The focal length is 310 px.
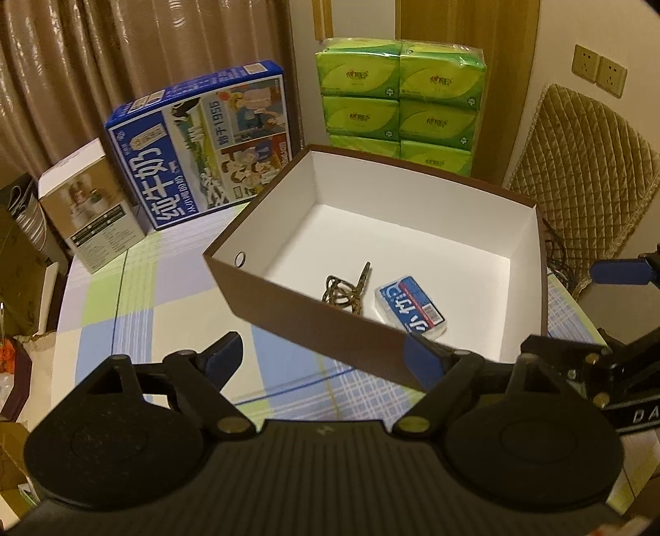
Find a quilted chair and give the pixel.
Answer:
(586,177)

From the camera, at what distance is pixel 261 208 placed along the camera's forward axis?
37.5cm

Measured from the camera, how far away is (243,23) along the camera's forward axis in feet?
3.150

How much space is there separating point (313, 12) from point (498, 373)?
107.4 cm

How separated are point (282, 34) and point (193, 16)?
1.334 ft

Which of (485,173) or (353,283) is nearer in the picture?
(353,283)

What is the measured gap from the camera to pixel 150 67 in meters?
0.964

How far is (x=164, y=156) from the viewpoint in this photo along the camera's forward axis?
0.416m

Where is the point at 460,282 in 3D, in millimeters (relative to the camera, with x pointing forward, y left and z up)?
(397, -192, -29)

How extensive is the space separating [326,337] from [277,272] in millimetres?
161

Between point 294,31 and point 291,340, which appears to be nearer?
point 291,340

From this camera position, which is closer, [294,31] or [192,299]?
[192,299]

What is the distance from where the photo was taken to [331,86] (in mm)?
449

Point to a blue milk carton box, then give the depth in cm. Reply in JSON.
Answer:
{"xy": [202, 144], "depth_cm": 43.0}

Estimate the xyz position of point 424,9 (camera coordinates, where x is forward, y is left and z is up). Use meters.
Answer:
(0.452, -0.211, 0.528)

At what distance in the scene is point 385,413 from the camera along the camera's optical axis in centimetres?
30.0

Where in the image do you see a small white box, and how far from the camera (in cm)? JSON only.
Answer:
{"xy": [89, 206], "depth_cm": 38.6}

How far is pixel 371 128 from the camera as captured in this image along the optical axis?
49.5 cm

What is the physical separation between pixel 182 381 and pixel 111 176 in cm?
46.6

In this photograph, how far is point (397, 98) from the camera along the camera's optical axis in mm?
436
